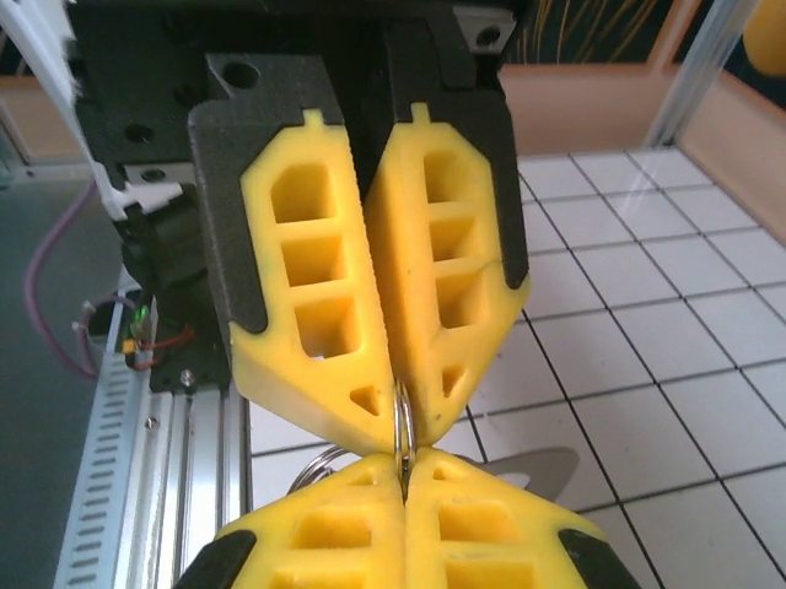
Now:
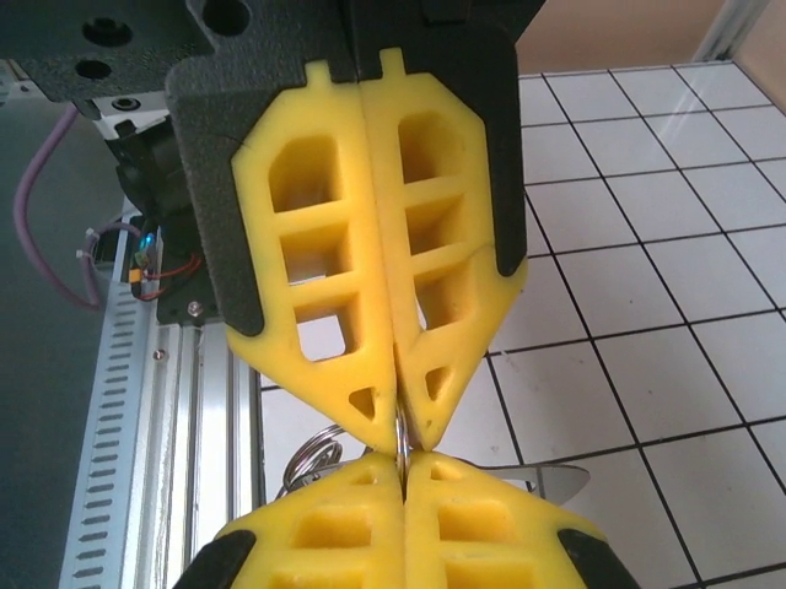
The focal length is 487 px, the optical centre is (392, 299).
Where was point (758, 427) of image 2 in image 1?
[731, 481]
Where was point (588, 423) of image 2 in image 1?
[570, 482]
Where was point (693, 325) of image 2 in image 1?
[661, 385]
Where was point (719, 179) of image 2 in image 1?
[674, 250]
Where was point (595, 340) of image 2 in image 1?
[571, 401]
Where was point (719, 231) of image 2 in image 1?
[678, 297]
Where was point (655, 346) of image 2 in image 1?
[628, 405]
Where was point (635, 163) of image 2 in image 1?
[598, 236]
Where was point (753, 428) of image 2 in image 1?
[726, 483]
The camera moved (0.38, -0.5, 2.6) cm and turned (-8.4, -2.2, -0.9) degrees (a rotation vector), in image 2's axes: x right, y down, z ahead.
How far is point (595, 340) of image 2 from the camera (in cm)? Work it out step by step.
Same point in image 1: (571, 401)
Lens distortion: small
With the camera's turn undone = (571, 401) rotated by (8.4, 2.2, 0.9) degrees = (588, 332)
Disparity in y = 332 − 340 = -8 px, too small to triangulate
Depth by eye ≈ 44.5 cm
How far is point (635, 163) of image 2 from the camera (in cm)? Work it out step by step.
Same point in image 1: (598, 236)
Lens distortion: small
With the camera's turn undone = (598, 236) rotated by (8.4, 2.2, 0.9) degrees = (629, 163)
Disparity in x = 629 − 635 = -6 px, too small to triangulate
Depth by eye ≈ 57.9 cm
